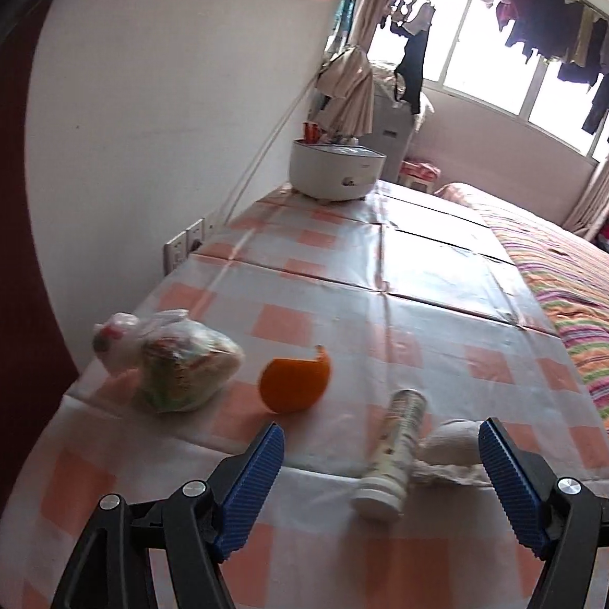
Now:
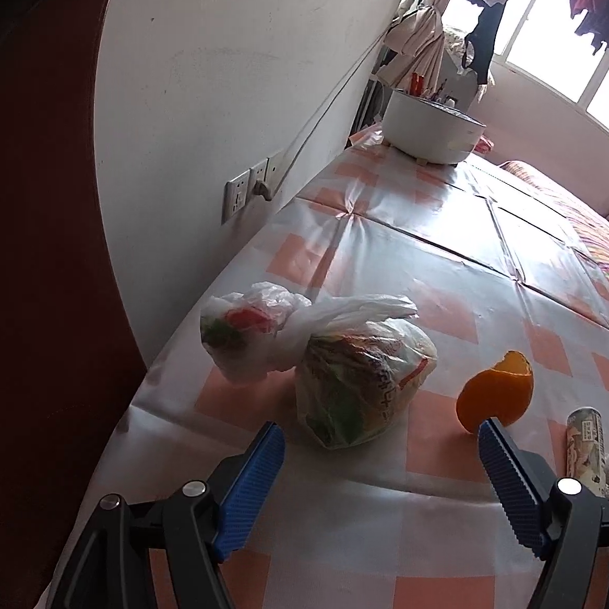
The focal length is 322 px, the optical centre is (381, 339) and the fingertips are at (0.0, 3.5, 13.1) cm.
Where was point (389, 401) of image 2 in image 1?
[181, 377]
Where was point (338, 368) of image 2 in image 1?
[154, 359]
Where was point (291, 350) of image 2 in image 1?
[132, 350]
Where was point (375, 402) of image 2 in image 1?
[172, 378]
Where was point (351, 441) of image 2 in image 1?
[165, 407]
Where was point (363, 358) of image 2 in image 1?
[164, 350]
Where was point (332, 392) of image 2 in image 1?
[153, 375]
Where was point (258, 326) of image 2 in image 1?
[112, 336]
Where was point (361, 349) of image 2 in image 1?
[163, 345]
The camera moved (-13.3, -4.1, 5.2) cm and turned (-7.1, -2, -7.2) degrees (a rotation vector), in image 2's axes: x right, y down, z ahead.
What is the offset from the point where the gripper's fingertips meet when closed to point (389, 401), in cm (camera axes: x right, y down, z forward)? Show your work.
Same point in image 1: (181, 377)
Lens distortion: too large to triangulate
Depth ≈ 14.0 cm
Right of the camera = (x − centre x) × depth ÷ focal length = (389 − 381) × 14.0 ÷ 322 = 0.3 cm
Down from the camera = (y − centre y) × depth ÷ focal length = (401 − 339) × 14.0 ÷ 322 = 2.7 cm
Offset = (right, down, depth) − fingertips = (0.3, 2.7, 14.0) − (0.0, 3.5, 13.1) = (0.3, -0.8, 0.9) cm
Would the fingertips close on that exact spot? maybe
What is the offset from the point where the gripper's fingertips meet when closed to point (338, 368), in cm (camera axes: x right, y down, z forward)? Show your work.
Same point in image 1: (154, 359)
Lens distortion: too large to triangulate
Depth ≈ 13.3 cm
Right of the camera = (x − centre x) × depth ÷ focal length = (338 − 381) × 13.3 ÷ 322 = -1.8 cm
Down from the camera = (y − centre y) × depth ÷ focal length = (368 − 339) × 13.3 ÷ 322 = 1.2 cm
Offset = (right, down, depth) − fingertips = (-1.8, 1.2, 13.3) − (0.0, 3.5, 13.1) = (-1.8, -2.3, 0.2) cm
Would the fingertips close on that exact spot? no
